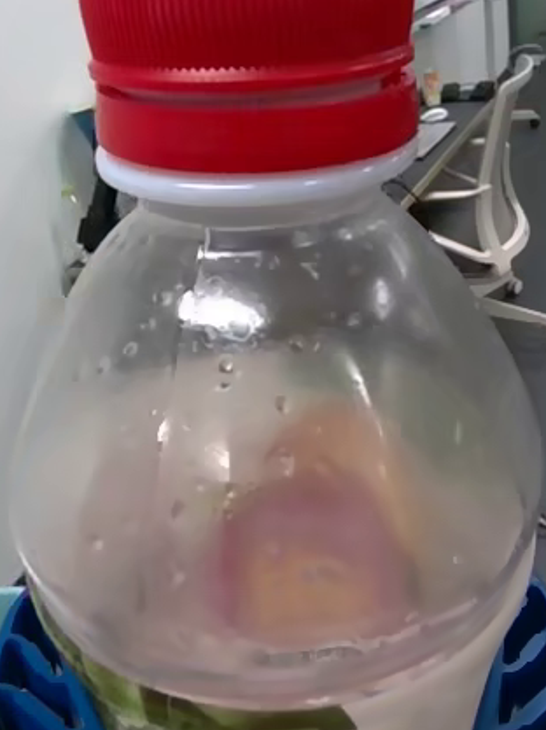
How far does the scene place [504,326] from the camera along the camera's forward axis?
2496 mm

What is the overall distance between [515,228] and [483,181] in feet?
1.076

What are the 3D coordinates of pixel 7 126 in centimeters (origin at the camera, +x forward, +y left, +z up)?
(161.7, 63.5, 57.1)

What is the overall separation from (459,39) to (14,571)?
12.688ft

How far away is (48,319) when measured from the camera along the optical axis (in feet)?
5.929

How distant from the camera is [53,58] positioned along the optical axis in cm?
170.8

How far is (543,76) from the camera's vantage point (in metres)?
5.561

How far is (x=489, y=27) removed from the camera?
4.472m

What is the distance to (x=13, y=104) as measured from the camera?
5.325 feet

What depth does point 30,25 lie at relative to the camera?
163.2 cm

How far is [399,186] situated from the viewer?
1.851m

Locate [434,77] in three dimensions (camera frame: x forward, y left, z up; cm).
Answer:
(248.7, -60.3, 107.0)

